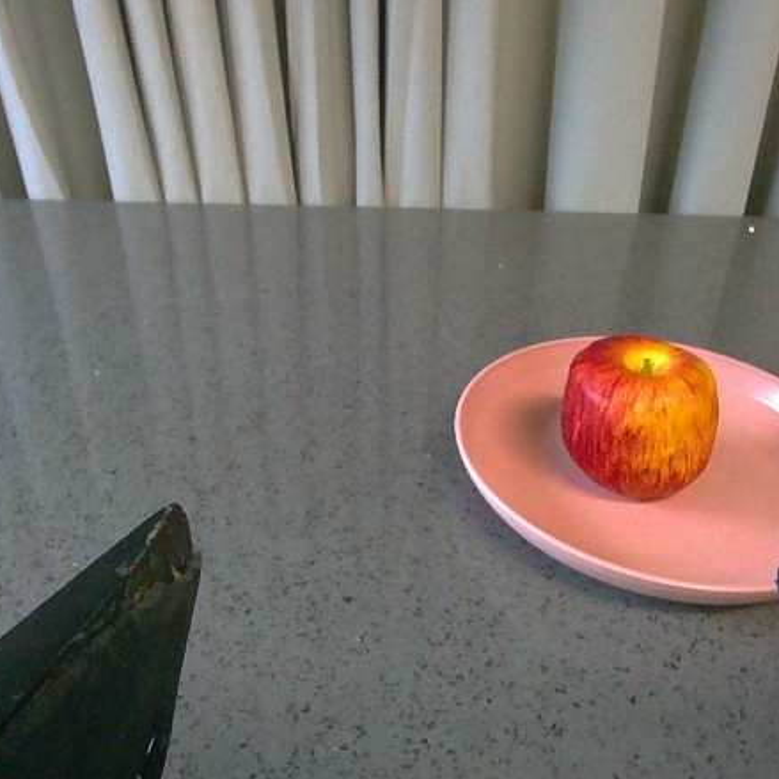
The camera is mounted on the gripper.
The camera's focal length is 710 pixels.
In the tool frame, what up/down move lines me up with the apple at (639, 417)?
Down by 10 centimeters.

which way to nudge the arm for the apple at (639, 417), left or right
Right.

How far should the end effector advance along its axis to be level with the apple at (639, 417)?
Roughly 17 centimeters.

